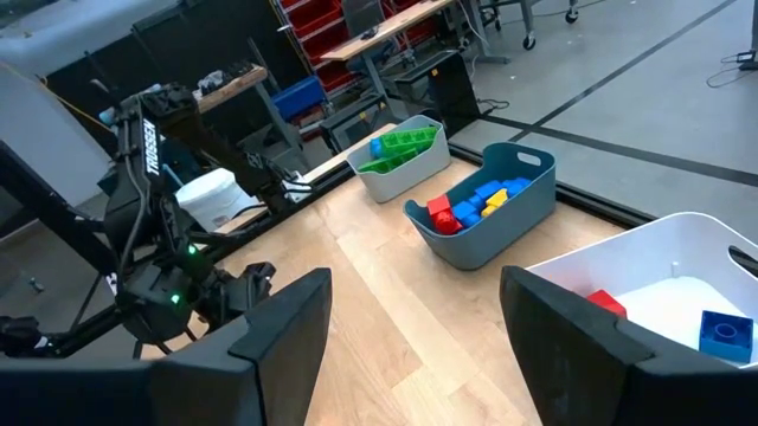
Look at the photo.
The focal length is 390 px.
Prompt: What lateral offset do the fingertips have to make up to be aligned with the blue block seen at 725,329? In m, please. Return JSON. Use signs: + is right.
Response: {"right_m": 0.280}

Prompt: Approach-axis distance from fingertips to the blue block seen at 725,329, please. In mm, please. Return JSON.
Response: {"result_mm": 172}

